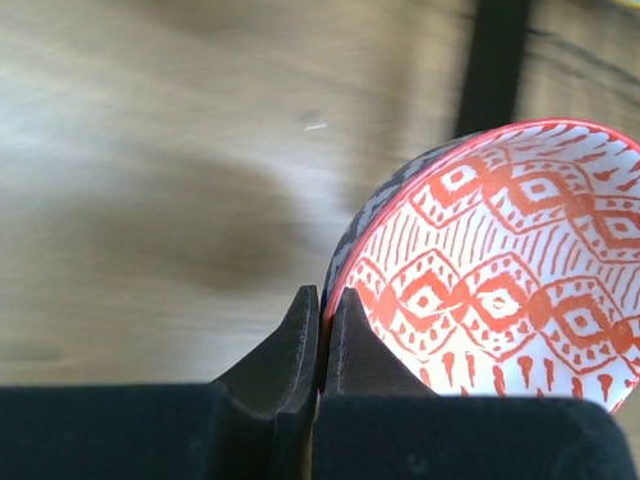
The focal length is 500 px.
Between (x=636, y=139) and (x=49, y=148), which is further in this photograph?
(x=636, y=139)

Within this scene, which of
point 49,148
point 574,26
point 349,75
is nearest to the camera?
point 49,148

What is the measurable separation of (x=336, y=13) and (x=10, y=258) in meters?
0.183

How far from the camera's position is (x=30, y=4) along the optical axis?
0.195 metres

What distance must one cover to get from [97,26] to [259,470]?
0.206 m

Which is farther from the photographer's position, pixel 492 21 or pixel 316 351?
pixel 492 21

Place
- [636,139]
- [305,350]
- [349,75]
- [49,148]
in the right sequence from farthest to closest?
1. [636,139]
2. [349,75]
3. [49,148]
4. [305,350]

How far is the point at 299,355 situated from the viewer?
0.094 m

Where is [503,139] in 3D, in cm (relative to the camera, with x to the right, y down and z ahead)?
(5.0, -2.7, 13.3)

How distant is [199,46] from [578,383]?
203mm

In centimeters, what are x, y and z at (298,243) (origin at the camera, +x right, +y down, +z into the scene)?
(-1.1, 0.2, 25.2)

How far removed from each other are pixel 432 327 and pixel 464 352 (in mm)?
15

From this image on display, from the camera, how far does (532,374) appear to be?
167 mm

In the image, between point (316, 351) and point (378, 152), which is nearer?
point (316, 351)

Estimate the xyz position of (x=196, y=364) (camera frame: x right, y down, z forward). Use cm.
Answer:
(-5.7, 5.7, 23.5)

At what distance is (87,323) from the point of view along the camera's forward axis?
213 mm

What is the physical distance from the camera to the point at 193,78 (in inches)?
8.80

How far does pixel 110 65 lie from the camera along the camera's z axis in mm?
209

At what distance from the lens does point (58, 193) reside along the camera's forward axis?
20.5 cm

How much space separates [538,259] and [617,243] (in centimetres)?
2.5

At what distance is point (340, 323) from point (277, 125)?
5.99 inches

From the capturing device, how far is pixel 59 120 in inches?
7.98

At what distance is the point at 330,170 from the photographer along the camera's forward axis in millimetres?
256
